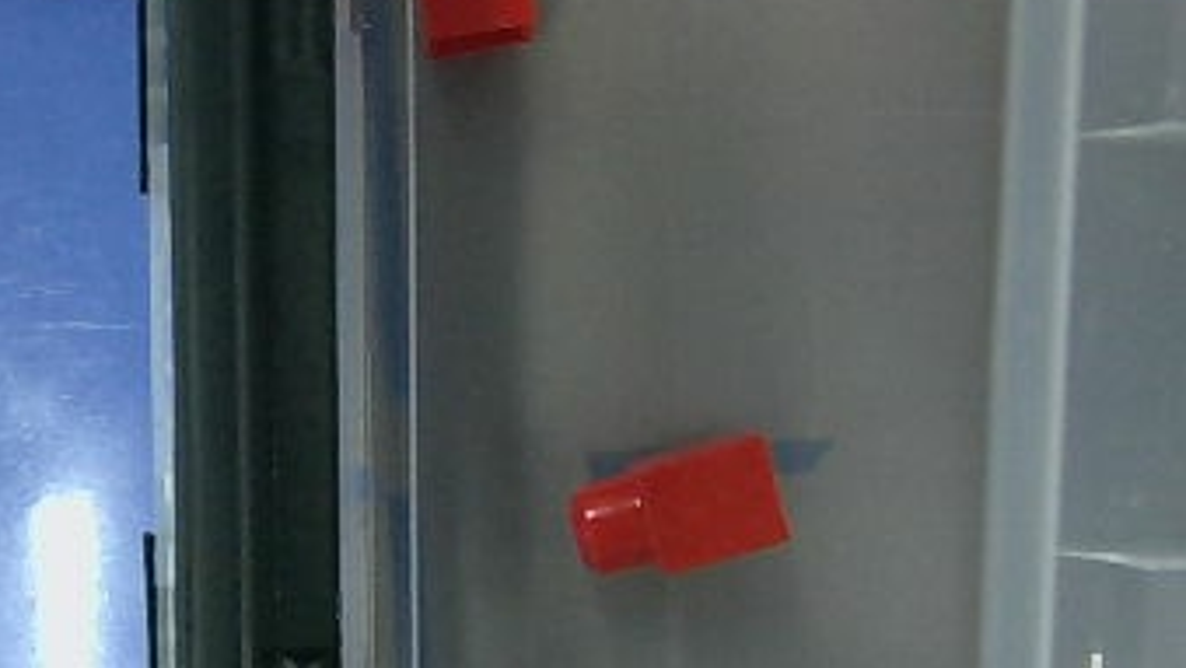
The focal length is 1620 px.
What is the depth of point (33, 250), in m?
0.482
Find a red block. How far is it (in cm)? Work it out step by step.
Pixel: (701, 505)
Edges: (580, 540), (778, 484)
Size in pixels = √((778 - 580)² + (540 - 484)²) = 206 px
Physical size ≈ 5.7 cm
Depth = focal length · physical size / size in pixels = 1620 · 5.7 / 206 = 44.8 cm
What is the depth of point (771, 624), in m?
0.486
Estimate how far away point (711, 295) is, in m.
0.479
